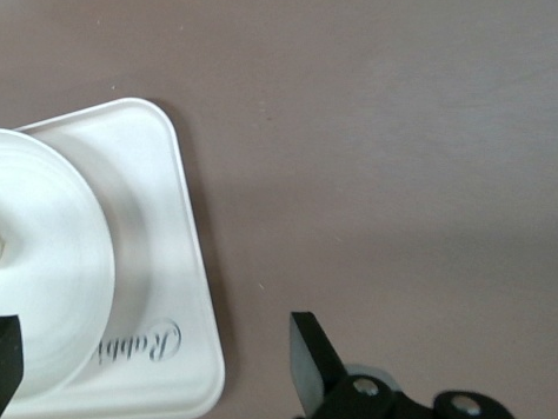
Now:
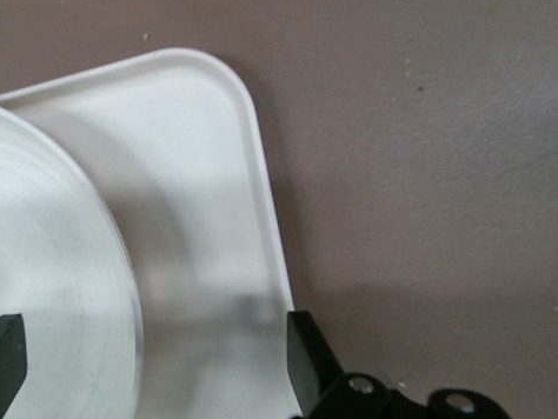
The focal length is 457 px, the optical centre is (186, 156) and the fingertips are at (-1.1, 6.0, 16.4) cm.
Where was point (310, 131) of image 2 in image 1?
[209, 145]
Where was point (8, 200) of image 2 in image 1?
[32, 190]
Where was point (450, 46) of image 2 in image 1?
[285, 94]
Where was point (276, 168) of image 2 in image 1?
[191, 169]
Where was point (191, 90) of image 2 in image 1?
[141, 121]
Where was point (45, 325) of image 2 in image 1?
[57, 269]
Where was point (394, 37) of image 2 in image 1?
[255, 88]
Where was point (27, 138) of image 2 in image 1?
[43, 152]
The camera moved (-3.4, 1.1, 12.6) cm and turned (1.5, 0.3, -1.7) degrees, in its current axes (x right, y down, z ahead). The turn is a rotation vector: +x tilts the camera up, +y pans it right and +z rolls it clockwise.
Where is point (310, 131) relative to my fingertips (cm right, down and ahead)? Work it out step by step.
In image 1: (209, 145)
Lens distortion: small
Corrected for the turn = (209, 145) rotated by (-1.5, -0.3, 1.7) degrees = (207, 158)
Disparity in x = 207 − 310 = -103 px
Pixels from centre = 207 − 186 = 21 px
Depth = (focal length × move right − pixels from centre × move ahead) ÷ disparity = (457 × (-3.4) − 21 × 12.6) ÷ (-103) = (-1553.8 − 264.6) ÷ (-103) = -1818.4 ÷ (-103) = 17.7 cm
Right of the camera = (x − centre x) × depth ÷ focal length = (310 − 186) × 17.7 ÷ 457 = 4.8 cm
Down from the camera = (y − centre y) × depth ÷ focal length = (131 − 156) × 17.7 ÷ 457 = -1.0 cm
Offset = (right, down, depth) − fingertips = (4.8, -1.0, 17.7) − (-1.1, 6.0, 16.4) = (5.9, -7.0, 1.3) cm
Between the fingers? no
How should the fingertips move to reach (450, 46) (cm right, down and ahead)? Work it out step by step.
In image 1: (285, 94)
Lens distortion: small
Corrected for the turn = (285, 94) rotated by (-1.5, -0.3, 1.7) degrees = (284, 109)
Disparity in x = 284 − 450 = -166 px
Pixels from centre = 284 − 186 = 98 px
Depth = (focal length × move right − pixels from centre × move ahead) ÷ disparity = (457 × (-3.4) − 98 × 12.6) ÷ (-166) = (-1553.8 − 1234.8) ÷ (-166) = -2788.6 ÷ (-166) = 16.8 cm
Right of the camera = (x − centre x) × depth ÷ focal length = (450 − 186) × 16.8 ÷ 457 = 9.7 cm
Down from the camera = (y − centre y) × depth ÷ focal length = (46 − 156) × 16.8 ÷ 457 = -4.0 cm
Offset = (right, down, depth) − fingertips = (9.7, -4.0, 16.8) − (-1.1, 6.0, 16.4) = (10.8, -10.0, 0.4) cm
Between the fingers? no
